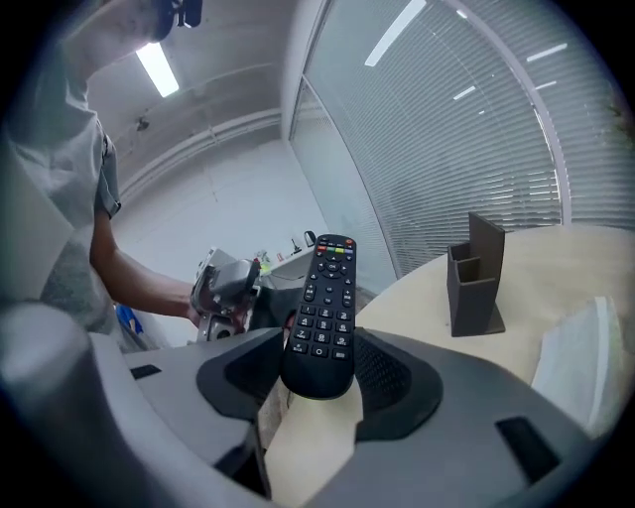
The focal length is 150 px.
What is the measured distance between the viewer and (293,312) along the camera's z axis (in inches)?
5.71

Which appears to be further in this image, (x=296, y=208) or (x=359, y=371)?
(x=296, y=208)

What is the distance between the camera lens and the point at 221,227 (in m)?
1.894

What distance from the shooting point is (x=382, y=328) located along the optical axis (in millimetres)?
280

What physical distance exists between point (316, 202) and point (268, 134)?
1369mm

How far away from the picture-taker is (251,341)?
0.219 feet

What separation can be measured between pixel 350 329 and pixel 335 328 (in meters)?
0.011

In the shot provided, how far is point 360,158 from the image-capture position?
96.6 centimetres

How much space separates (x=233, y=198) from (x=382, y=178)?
194.5 cm

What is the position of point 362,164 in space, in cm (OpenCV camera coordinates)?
(32.6, -67.6, 98.4)

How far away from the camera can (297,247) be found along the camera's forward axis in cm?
207.8

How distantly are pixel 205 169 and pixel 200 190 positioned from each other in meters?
0.355

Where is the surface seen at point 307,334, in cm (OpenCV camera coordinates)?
(-0.8, 5.4, 9.5)

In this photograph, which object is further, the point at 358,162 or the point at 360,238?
the point at 360,238

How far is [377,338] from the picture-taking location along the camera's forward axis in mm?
72

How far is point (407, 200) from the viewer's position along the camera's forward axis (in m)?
0.806

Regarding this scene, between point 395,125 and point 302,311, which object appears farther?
point 395,125

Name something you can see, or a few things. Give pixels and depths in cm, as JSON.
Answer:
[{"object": "remote control", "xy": [322, 309], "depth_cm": 10.5}]
